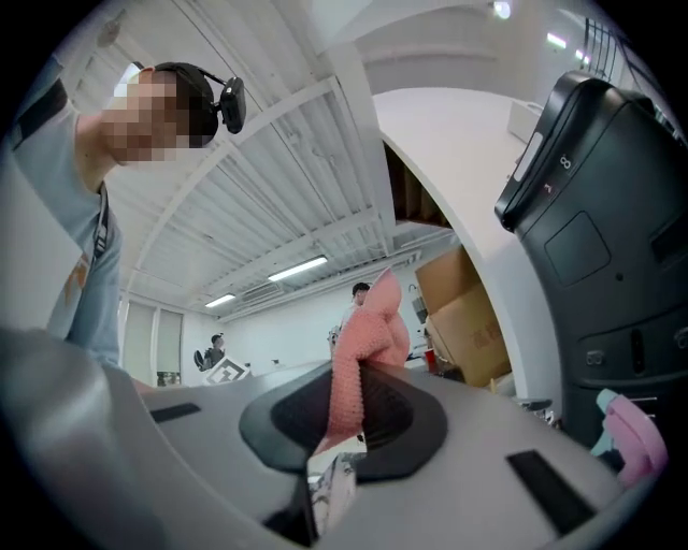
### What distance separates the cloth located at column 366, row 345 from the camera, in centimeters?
10 cm

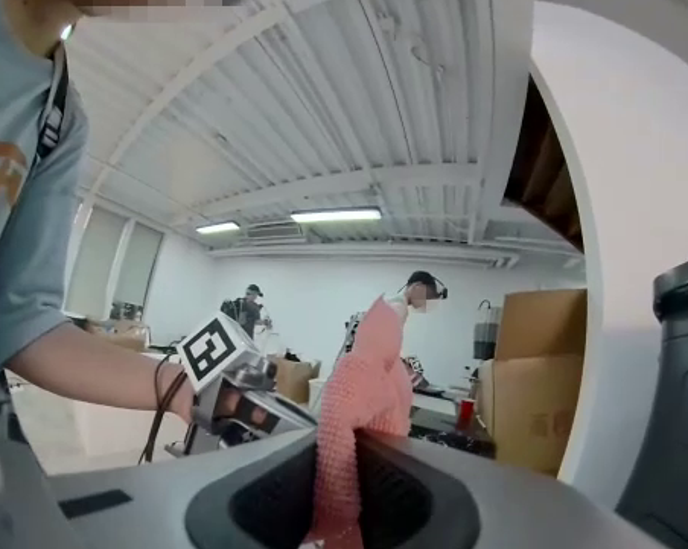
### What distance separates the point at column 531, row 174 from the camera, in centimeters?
164 cm

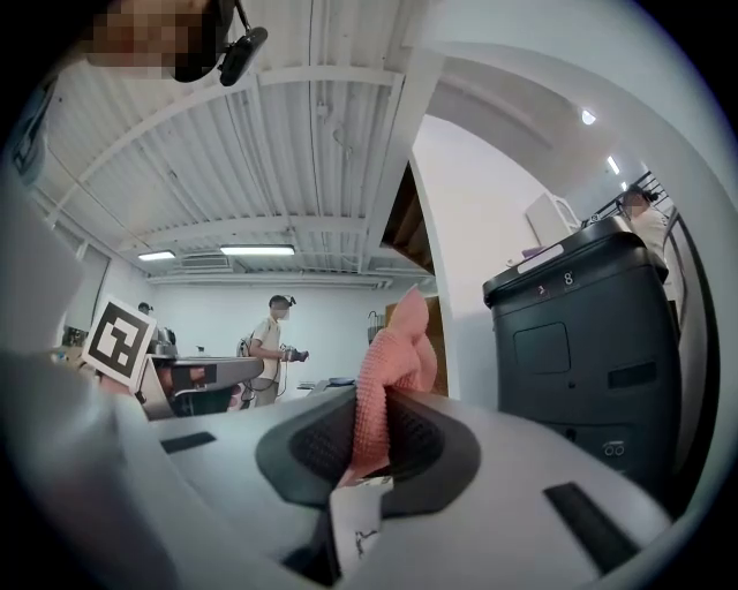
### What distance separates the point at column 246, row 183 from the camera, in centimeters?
157 cm

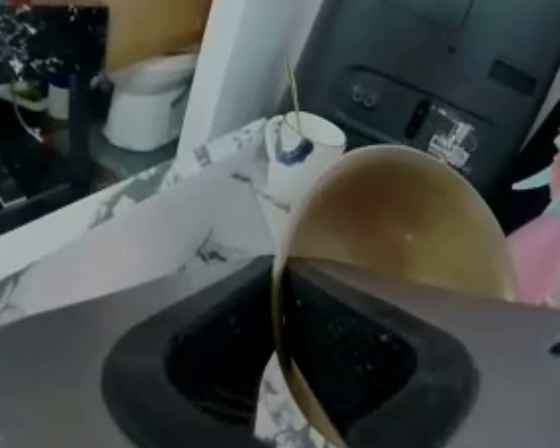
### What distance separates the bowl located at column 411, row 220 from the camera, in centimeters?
15 cm

